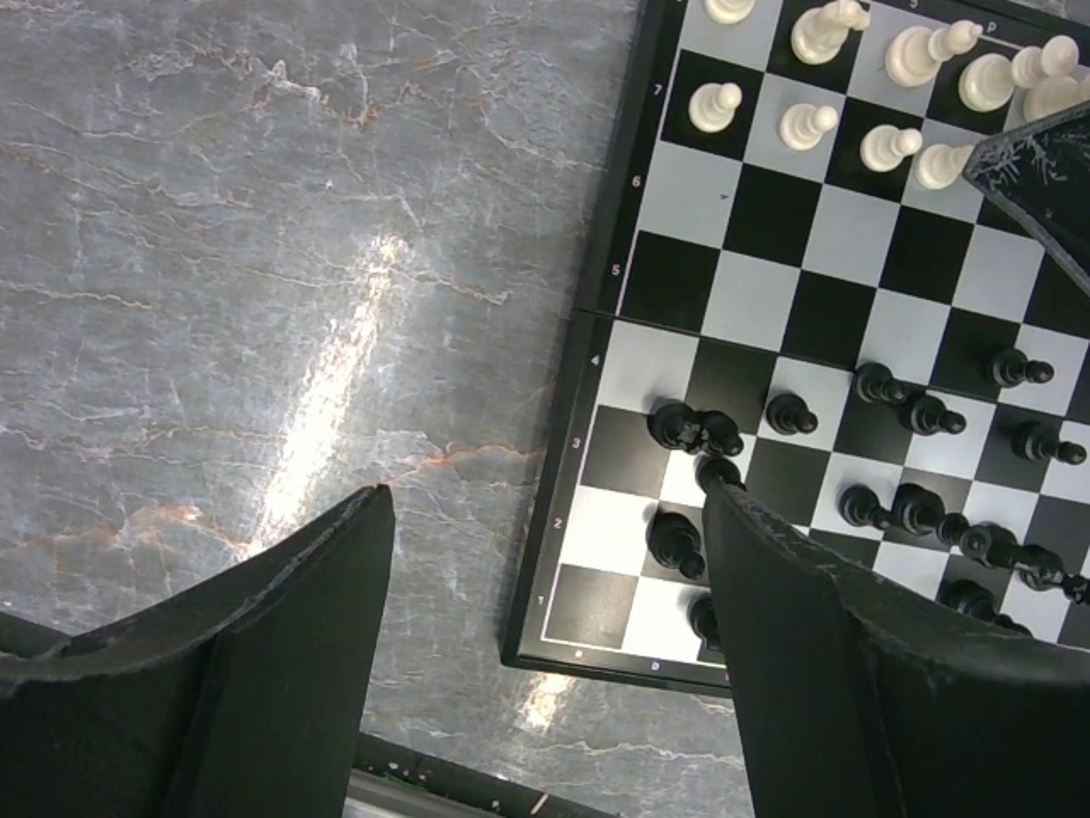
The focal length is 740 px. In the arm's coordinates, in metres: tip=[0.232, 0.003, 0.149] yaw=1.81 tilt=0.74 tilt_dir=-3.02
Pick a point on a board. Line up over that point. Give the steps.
Board: at (751, 299)
Where the gripper would land: (510, 407)
Offset right in the picture ≈ 0.089 m
Offset up in the picture ≈ 0.042 m
Picture right, in the arm's axes = (cos(yaw), sin(yaw)) = (cos(1.81), sin(1.81)) = (-0.237, 0.972)
Picture up, in the arm's axes = (-sin(yaw), cos(yaw)) = (-0.972, -0.237)
Move = offset right × picture right + offset up × picture up = 0.089 × (-0.237, 0.972) + 0.042 × (-0.972, -0.237) = (-0.062, 0.077) m
New position = tip + move = (0.232, 0.003) + (-0.062, 0.077) = (0.170, 0.080) m
Length of the move = √((-0.062)² + 0.077²) = 0.099 m
Lined up before the move (within 0.02 m)? 0.099 ≥ 0.02, so no
